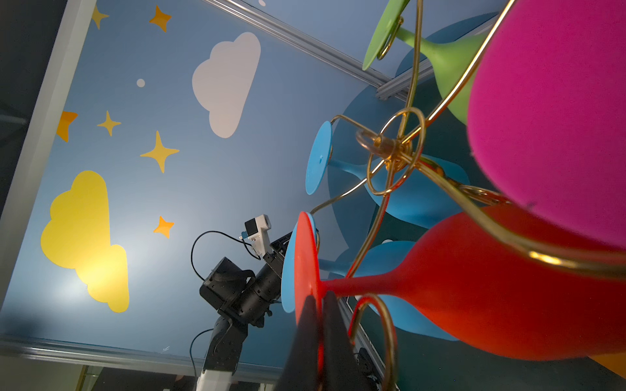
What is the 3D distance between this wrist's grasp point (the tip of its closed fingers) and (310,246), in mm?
23

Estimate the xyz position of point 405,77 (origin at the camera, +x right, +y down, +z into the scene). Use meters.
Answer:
(0.258, -0.273, 0.630)

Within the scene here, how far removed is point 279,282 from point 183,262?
1.448 feet

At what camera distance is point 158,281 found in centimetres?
67.2

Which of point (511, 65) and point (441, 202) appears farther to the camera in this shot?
point (441, 202)

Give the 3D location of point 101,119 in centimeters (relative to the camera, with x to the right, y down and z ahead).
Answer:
(-59.3, -15.4, 60.6)

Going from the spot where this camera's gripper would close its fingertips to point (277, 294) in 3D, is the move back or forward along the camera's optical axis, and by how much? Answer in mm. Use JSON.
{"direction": "forward", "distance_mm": 330}

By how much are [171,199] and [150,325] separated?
1.232 feet

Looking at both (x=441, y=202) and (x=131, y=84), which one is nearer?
(x=441, y=202)

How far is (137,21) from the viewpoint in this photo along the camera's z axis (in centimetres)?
60.6

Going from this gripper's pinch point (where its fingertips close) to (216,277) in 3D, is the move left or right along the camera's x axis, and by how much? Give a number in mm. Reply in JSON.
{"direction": "left", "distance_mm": 176}

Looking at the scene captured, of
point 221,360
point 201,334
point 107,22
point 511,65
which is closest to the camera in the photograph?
point 511,65

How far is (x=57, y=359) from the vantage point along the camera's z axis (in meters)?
0.604

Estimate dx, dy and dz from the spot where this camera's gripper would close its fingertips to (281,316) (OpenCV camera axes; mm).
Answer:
(-117, 404, 679)

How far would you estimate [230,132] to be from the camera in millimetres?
685

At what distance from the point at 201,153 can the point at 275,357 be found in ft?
2.314

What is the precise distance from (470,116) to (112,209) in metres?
0.850

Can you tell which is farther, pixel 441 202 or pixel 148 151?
pixel 148 151

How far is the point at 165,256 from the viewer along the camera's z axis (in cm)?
67.1

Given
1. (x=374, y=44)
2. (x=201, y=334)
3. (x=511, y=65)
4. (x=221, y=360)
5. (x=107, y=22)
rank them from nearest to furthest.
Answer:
(x=511, y=65), (x=374, y=44), (x=221, y=360), (x=107, y=22), (x=201, y=334)

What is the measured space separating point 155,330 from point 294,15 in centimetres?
97.4

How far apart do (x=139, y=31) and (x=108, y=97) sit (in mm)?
193

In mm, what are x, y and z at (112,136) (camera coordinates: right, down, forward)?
(-571, -112, 615)

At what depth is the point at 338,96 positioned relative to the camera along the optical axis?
2.458ft

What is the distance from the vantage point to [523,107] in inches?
2.04

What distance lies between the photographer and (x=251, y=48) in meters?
0.676

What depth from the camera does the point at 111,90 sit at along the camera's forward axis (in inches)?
23.83
